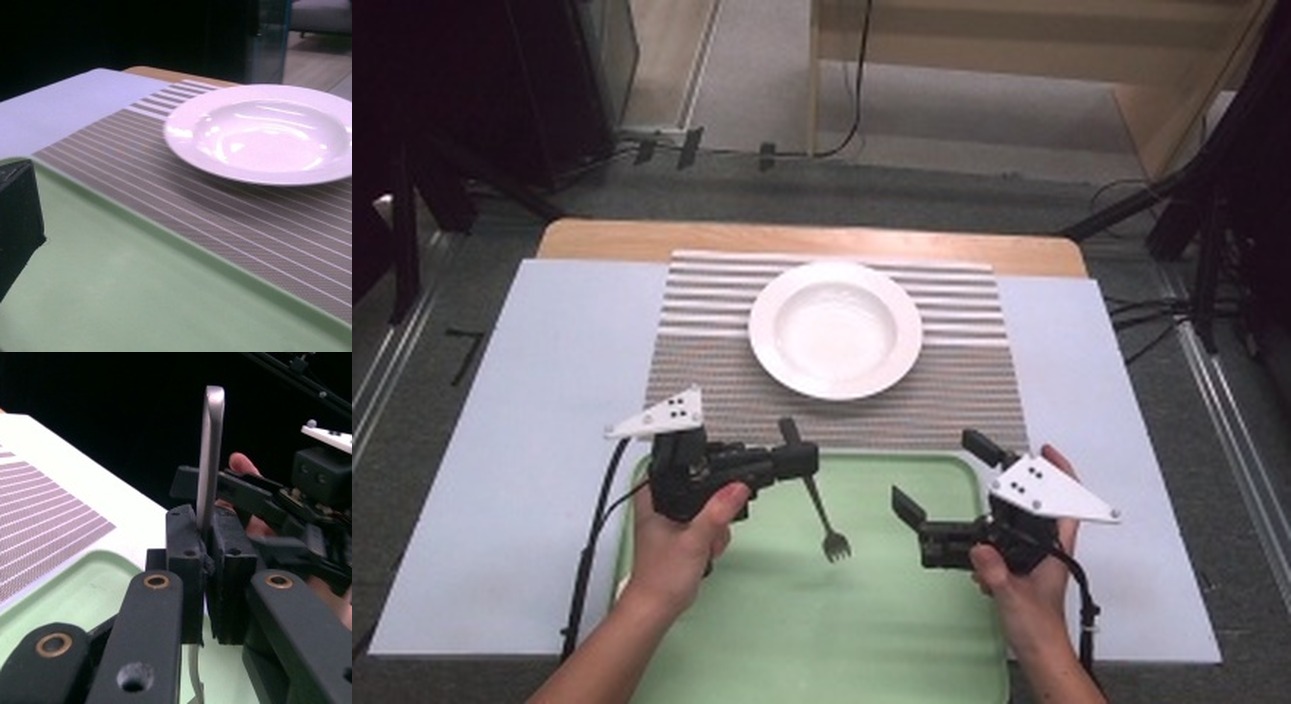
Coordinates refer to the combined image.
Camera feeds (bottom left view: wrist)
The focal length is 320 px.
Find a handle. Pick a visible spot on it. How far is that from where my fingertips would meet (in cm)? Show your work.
Where the fingertips would meet: at (193, 533), depth ≈ 11.2 cm
Handle: at (213, 446), depth ≈ 8.4 cm
Forward = object depth − fingertip depth = 8.4 − 11.2 = -2.8 cm
Right of the fingertips ≈ 0.3 cm
Down from the fingertips ≈ -2.4 cm
Distance = √(forward² + right² + down²) = √((-2.8)² + 0.3² + (-2.4)²) = 3.7 cm
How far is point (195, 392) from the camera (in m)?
1.053
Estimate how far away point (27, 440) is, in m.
0.474
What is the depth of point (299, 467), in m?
0.244
